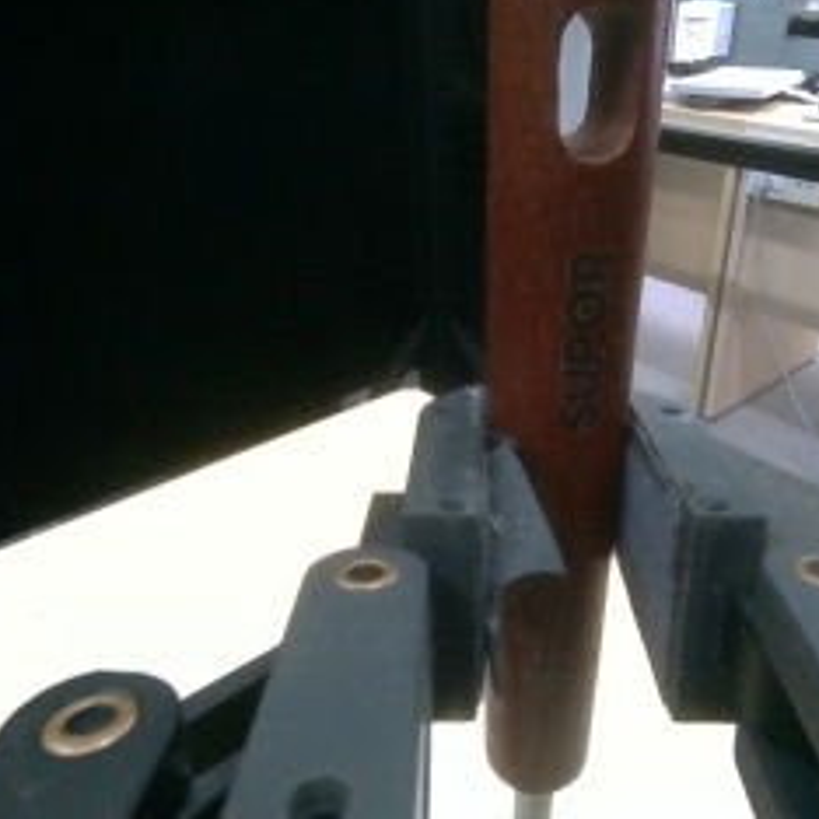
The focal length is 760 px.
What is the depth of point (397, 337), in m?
1.593
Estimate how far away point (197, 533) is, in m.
0.599
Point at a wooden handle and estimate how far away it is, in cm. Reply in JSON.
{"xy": [568, 180], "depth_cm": 8.0}
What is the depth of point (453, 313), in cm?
162.5
